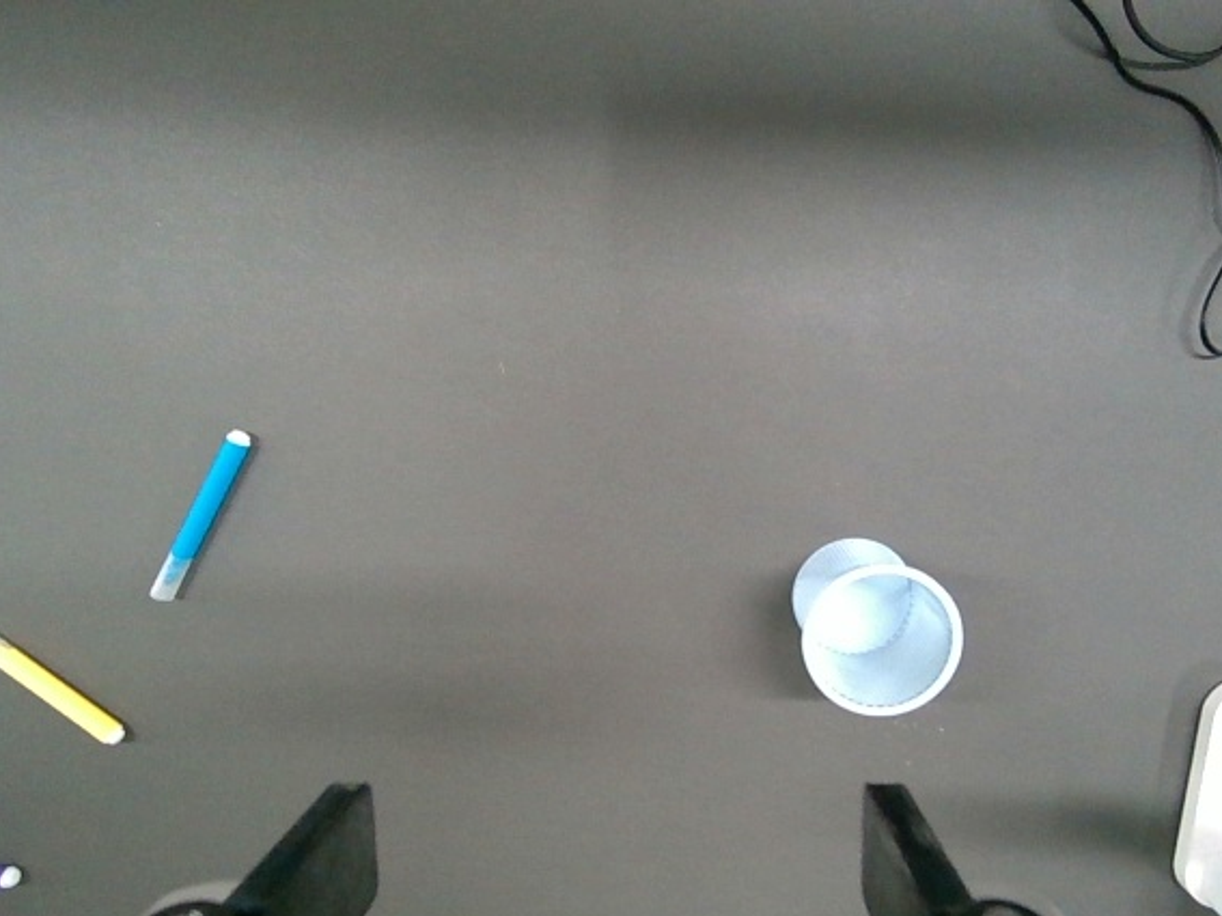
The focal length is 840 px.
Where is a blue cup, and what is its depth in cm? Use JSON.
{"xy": [878, 623], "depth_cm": 53.8}
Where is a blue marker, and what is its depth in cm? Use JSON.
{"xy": [235, 447], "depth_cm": 55.1}
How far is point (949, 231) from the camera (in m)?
0.523
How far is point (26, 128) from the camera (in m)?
0.527
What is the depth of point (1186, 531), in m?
0.553
